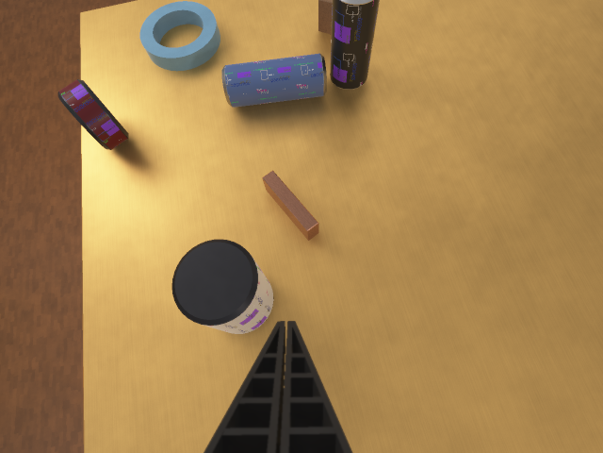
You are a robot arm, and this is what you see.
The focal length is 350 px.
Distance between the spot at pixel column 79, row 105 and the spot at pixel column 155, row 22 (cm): 21.0
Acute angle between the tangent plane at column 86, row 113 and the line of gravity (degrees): 51
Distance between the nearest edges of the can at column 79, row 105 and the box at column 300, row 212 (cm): 19.1
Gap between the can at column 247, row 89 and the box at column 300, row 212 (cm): 11.3
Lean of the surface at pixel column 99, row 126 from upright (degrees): 25
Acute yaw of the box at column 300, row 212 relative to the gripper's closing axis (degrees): 53
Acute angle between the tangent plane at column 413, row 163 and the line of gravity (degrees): 90
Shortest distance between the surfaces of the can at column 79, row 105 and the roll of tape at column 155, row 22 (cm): 10.1
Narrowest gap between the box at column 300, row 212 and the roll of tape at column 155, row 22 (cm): 23.4
